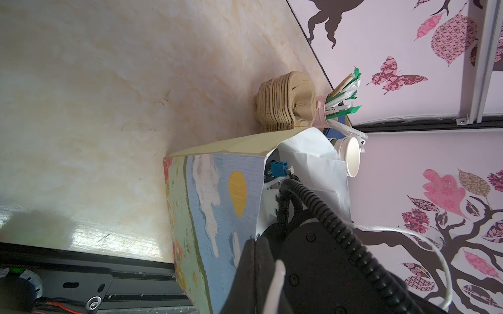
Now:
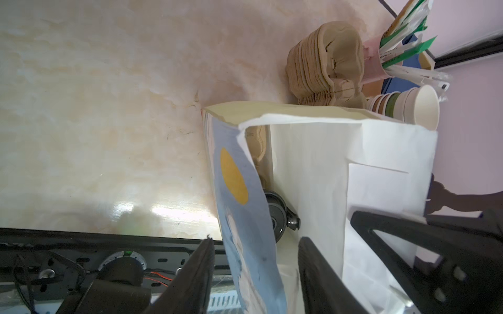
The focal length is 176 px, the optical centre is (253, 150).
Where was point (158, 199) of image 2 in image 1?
[87, 200]
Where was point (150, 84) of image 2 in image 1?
[117, 66]
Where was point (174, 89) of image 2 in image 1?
[144, 81]
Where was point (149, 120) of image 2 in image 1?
[105, 103]
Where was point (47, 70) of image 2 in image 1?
out of view
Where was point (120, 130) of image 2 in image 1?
[60, 103]
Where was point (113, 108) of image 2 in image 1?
[59, 76]
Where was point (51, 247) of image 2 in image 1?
out of view
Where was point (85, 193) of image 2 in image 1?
out of view
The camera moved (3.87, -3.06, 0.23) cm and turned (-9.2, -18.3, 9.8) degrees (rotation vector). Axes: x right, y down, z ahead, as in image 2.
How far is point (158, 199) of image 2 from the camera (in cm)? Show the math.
In image 1: (87, 200)
Lens distortion: small
With the camera's turn undone = (87, 200) rotated by (9.2, 18.3, -9.8) degrees = (180, 181)
Disparity in x = 180 - 158 = 22 px
Pixels from centre = 180 - 253 = -73 px
Depth = (focal length * move right - pixels from centre * move ahead) / disparity = (176 * 3.87 - (-73) * 0.23) / 22 = (681.12 - (-16.79)) / 22 = 697.91 / 22 = 31.7 cm
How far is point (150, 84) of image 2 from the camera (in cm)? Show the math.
In image 1: (117, 66)
Lens distortion: small, but non-square pixels can throw off triangulation
Depth by eye ≈ 29.7 cm
